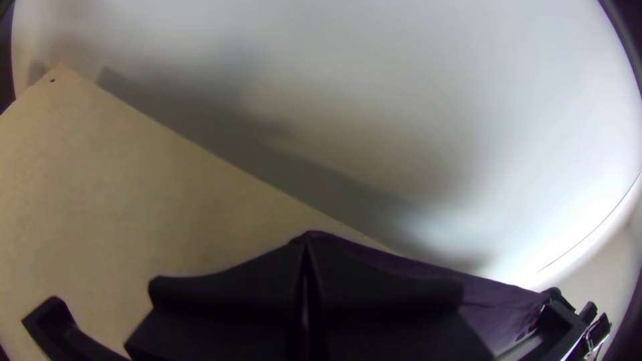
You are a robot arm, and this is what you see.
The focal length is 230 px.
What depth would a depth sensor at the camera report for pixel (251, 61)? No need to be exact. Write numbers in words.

twenty-three centimetres

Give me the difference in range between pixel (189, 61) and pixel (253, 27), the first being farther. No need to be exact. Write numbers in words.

three centimetres

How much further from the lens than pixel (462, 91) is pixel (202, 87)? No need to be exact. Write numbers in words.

four centimetres

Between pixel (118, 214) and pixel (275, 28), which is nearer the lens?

pixel (118, 214)

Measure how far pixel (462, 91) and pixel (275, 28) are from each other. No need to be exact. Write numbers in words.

twenty-three centimetres

